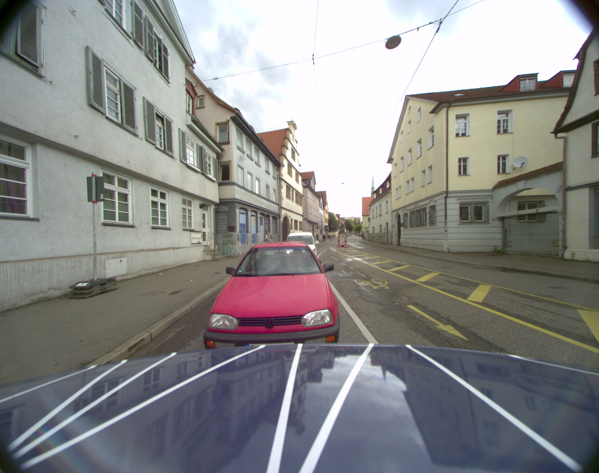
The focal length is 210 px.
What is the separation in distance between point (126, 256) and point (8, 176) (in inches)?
124

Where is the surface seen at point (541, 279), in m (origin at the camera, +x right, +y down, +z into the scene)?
(8.79, 1.49, 7.68)

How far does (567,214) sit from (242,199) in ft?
59.7

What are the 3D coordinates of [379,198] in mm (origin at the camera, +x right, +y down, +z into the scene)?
(12971, -6709, 34539)

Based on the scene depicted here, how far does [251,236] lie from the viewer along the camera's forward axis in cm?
1639

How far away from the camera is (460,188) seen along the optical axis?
15.2 m

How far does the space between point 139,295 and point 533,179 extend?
769 inches

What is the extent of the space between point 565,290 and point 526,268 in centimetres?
402

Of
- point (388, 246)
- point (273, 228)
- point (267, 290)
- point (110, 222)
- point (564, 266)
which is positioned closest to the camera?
point (267, 290)

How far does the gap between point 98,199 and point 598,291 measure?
44.9 ft

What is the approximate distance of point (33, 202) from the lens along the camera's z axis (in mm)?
4576

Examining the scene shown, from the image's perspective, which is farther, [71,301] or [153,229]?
[153,229]

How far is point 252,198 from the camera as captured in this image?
1683 centimetres

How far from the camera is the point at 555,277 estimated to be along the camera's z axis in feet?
24.9

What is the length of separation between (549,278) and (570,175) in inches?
264

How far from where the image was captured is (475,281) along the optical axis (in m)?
7.19

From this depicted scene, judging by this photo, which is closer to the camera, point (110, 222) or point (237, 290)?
point (237, 290)

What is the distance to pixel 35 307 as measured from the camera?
14.6 ft

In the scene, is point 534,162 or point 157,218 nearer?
point 157,218

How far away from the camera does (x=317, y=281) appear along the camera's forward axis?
3.42 metres

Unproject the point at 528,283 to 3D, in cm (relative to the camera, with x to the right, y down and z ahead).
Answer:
(754, 147, 697)

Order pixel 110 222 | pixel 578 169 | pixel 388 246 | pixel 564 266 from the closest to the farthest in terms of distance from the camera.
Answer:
pixel 110 222
pixel 564 266
pixel 578 169
pixel 388 246

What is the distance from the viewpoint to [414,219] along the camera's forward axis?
21.4 metres
